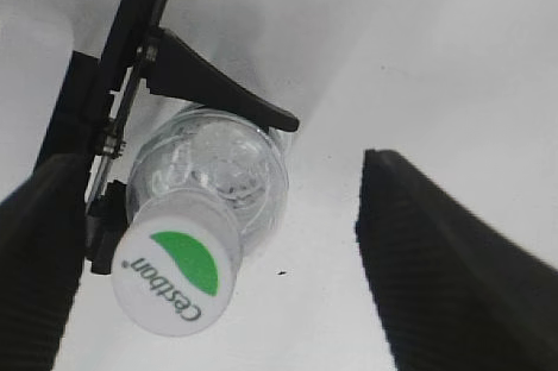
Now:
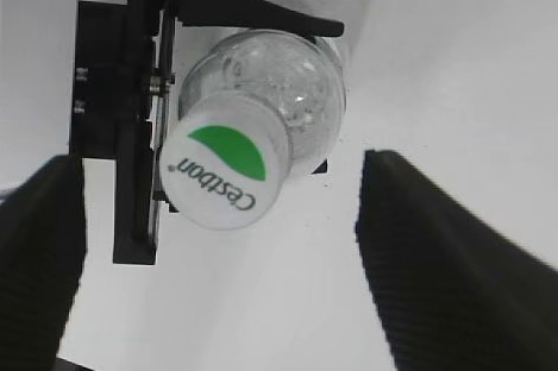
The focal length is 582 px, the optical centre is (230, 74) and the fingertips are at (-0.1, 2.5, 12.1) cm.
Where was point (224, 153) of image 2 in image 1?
[181, 262]
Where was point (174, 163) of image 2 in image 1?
[129, 260]
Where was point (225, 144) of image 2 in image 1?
[184, 253]
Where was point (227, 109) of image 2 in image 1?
[192, 217]
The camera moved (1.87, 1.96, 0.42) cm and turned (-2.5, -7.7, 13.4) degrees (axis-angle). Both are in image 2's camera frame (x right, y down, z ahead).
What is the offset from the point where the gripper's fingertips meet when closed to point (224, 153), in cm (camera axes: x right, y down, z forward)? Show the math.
Match in image 1: (181, 262)
Lens distortion: small
Corrected for the turn = (181, 262) rotated by (2.5, 7.7, -13.4) degrees = (300, 232)
Shift in y = 232 - 153 = 79 px
Pixels from centre = 232 - 74 = 158 px
Depth = (focal length * move down - pixels from centre * move ahead) / shift = (582 * 1.96 - 158 * 0.42) / 79 = (1140.72 - 66.36) / 79 = 1074.36 / 79 = 13.6 cm
Right of the camera = (x - centre x) * depth / focal length = (224 - 230) * 13.6 / 582 = -0.1 cm
Down from the camera = (y - centre y) * depth / focal length = (153 - 74) * 13.6 / 582 = 1.8 cm
Offset = (right, down, depth) - fingertips = (-0.1, 1.8, 13.6) - (-0.1, 2.5, 12.1) = (0.0, -0.7, 1.5) cm
Between the fingers? no
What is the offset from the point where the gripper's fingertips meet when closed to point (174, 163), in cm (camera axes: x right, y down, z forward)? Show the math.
Match in image 1: (129, 260)
Lens distortion: small
Corrected for the turn = (129, 260) rotated by (2.5, 7.7, -13.4) degrees = (250, 240)
Shift in y = 240 - 163 = 77 px
Pixels from centre = 240 - 74 = 166 px
Depth = (focal length * move down - pixels from centre * move ahead) / shift = (582 * 1.96 - 166 * 0.42) / 77 = (1140.72 - 69.72) / 77 = 1071 / 77 = 13.9 cm
Right of the camera = (x - centre x) * depth / focal length = (174 - 230) * 13.9 / 582 = -1.3 cm
Down from the camera = (y - centre y) * depth / focal length = (163 - 74) * 13.9 / 582 = 2.1 cm
Offset = (right, down, depth) - fingertips = (-1.3, 2.1, 13.9) - (-0.1, 2.5, 12.1) = (-1.2, -0.4, 1.8) cm
Between the fingers? no
